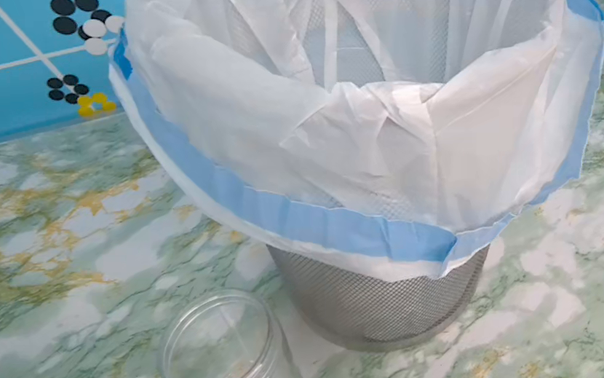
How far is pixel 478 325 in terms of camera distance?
1.353 ft

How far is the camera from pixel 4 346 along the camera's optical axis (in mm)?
492

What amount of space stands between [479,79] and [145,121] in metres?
0.172

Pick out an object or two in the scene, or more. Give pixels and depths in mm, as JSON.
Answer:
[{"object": "tall jar", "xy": [231, 365], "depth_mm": 255}]

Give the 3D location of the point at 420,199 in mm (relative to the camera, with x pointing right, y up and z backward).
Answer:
(59, -5, -237)

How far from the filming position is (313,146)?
0.695 ft

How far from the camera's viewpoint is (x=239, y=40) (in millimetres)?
364

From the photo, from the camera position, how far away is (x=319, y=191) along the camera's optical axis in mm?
240

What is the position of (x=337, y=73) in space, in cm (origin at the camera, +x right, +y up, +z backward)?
(3.4, 9.8, -44.1)

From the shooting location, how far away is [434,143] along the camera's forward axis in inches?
8.14

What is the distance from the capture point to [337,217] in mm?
257

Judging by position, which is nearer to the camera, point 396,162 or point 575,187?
point 396,162

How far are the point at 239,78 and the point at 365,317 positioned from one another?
0.210 metres

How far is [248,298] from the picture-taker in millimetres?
268

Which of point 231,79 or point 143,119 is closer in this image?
point 231,79

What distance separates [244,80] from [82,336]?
0.332m

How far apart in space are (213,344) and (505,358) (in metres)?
0.253

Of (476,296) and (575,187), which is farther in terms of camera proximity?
(575,187)
